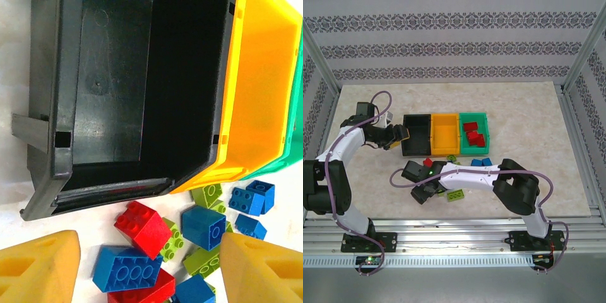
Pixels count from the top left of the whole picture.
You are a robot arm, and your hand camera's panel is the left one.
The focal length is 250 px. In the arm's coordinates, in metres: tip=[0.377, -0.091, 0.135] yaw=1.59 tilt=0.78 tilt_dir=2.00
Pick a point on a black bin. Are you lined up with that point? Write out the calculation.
Black bin: pixel (108, 88)
Going straight down, the gripper lands at: (67, 196)
Gap right in the picture ≈ 0.057 m
Gap up in the picture ≈ 0.067 m
Picture right, in the arm's axes = (cos(yaw), sin(yaw)) = (cos(1.59), sin(1.59)) = (-0.019, 1.000)
Picture up, in the arm's axes = (-sin(yaw), cos(yaw)) = (-1.000, -0.019)
Move = gap right × picture right + gap up × picture up = 0.057 × (-0.019, 1.000) + 0.067 × (-1.000, -0.019) = (-0.068, 0.056) m
New position = tip + move = (0.377, -0.091) + (-0.068, 0.056) = (0.309, -0.035) m
Length of the move = √((-0.068)² + 0.056²) = 0.088 m
Lined up (within 0.02 m)? 0.088 ≥ 0.02, so no
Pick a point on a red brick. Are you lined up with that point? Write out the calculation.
Red brick: pixel (143, 228)
Going straight down, the gripper lands at: (67, 196)
Gap right in the picture ≈ 0.072 m
Gap up in the picture ≈ -0.050 m
Picture right, in the arm's axes = (cos(yaw), sin(yaw)) = (cos(1.59), sin(1.59)) = (-0.019, 1.000)
Picture up, in the arm's axes = (-sin(yaw), cos(yaw)) = (-1.000, -0.019)
Move = gap right × picture right + gap up × picture up = 0.072 × (-0.019, 1.000) + (-0.050) × (-1.000, -0.019) = (0.049, 0.073) m
New position = tip + move = (0.377, -0.091) + (0.049, 0.073) = (0.426, -0.018) m
Length of the move = √(0.049² + 0.073²) = 0.088 m
Lined up (within 0.02 m)? 0.088 ≥ 0.02, so no
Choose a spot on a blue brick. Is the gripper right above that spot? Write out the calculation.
Blue brick: pixel (127, 268)
Going straight down, the gripper lands at: (67, 196)
Gap right in the picture ≈ 0.062 m
Gap up in the picture ≈ -0.088 m
Picture right, in the arm's axes = (cos(yaw), sin(yaw)) = (cos(1.59), sin(1.59)) = (-0.019, 1.000)
Picture up, in the arm's axes = (-sin(yaw), cos(yaw)) = (-1.000, -0.019)
Move = gap right × picture right + gap up × picture up = 0.062 × (-0.019, 1.000) + (-0.088) × (-1.000, -0.019) = (0.087, 0.064) m
New position = tip + move = (0.377, -0.091) + (0.087, 0.064) = (0.464, -0.027) m
Length of the move = √(0.087² + 0.064²) = 0.108 m
Lined up (within 0.02 m)? 0.108 ≥ 0.02, so no
